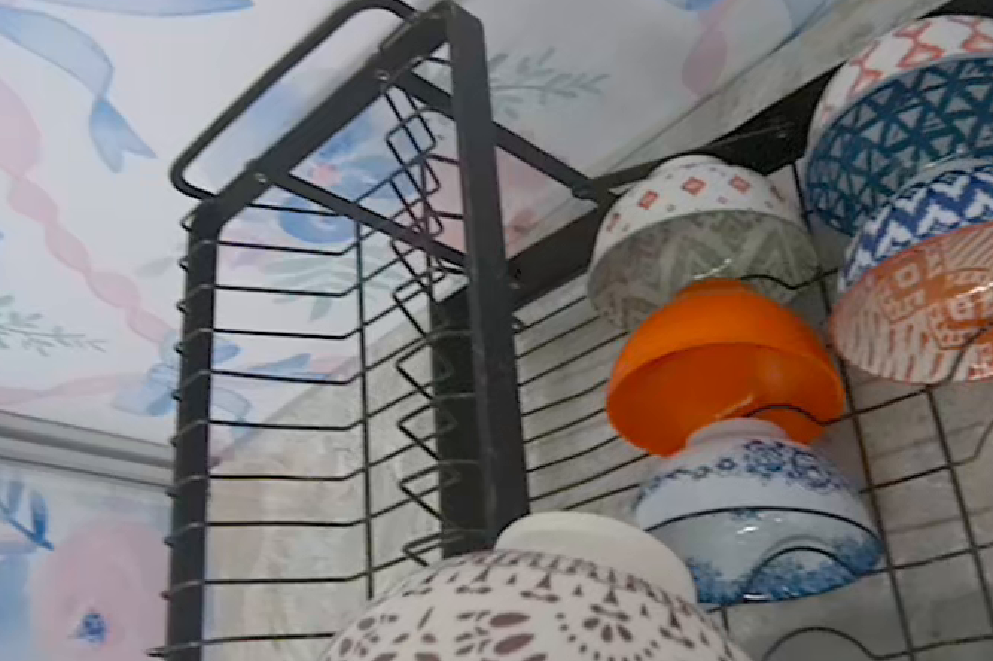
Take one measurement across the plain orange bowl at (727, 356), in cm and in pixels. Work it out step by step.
Physical span ≈ 9.8 cm
Edge pixels: (612, 375), (828, 355)
Apparent span = √((828 − 612)² + (375 − 355)²) = 217 px
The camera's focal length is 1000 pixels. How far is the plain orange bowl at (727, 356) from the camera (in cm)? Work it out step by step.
Depth = focal length × physical span / apparent span = 1000 × 9.8 / 217 = 45.2 cm
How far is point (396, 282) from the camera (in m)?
0.769
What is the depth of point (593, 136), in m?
0.666
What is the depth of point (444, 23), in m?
0.406
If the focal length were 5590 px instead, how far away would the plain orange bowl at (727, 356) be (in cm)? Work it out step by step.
Depth = focal length × physical span / apparent span = 5590 × 9.8 / 217 = 252.5 cm
